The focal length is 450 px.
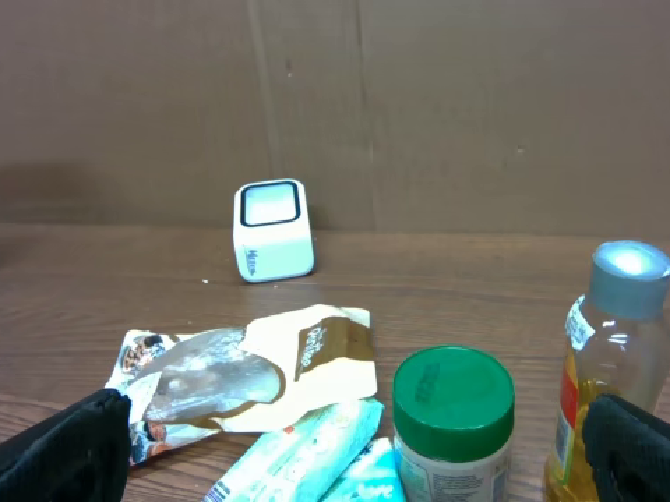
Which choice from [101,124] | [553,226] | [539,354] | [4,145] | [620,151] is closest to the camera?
[539,354]

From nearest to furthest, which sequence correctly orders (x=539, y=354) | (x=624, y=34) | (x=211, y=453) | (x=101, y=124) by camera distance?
(x=211, y=453), (x=539, y=354), (x=624, y=34), (x=101, y=124)

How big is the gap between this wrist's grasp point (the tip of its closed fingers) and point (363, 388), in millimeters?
205

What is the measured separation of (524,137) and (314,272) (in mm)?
308

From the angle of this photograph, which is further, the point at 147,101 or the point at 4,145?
the point at 4,145

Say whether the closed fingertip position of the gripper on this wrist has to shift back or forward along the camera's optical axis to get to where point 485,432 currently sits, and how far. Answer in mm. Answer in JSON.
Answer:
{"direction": "forward", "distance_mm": 122}

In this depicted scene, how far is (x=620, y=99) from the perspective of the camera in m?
0.490

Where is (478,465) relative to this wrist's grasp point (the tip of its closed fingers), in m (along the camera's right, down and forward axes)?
(0.066, 0.074, 0.129)

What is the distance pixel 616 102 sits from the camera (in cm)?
49.3

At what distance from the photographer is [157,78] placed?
0.673 meters

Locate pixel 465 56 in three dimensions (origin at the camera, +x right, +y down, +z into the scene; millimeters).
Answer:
(156, -231, 524)

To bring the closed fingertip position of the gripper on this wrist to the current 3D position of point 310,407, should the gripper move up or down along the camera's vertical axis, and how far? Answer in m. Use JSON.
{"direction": "down", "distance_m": 0.066}

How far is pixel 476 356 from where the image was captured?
25.5 cm

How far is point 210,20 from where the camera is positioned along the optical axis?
60.8 cm

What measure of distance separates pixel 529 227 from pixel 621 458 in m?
0.556

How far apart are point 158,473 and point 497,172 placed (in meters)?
0.488

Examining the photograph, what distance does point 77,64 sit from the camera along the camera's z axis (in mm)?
707

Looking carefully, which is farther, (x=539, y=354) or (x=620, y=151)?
(x=620, y=151)

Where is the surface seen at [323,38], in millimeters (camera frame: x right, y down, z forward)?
(-14, -268, 570)

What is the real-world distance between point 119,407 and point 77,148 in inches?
31.89

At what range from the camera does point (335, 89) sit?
0.594 meters

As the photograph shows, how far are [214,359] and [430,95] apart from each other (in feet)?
1.311

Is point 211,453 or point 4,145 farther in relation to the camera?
point 4,145

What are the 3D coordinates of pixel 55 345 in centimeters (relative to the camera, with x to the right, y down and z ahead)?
(-28.3, 9.6, 48.0)

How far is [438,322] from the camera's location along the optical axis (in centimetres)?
43.5

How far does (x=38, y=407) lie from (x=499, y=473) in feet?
1.213

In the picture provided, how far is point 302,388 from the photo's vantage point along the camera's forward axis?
317mm
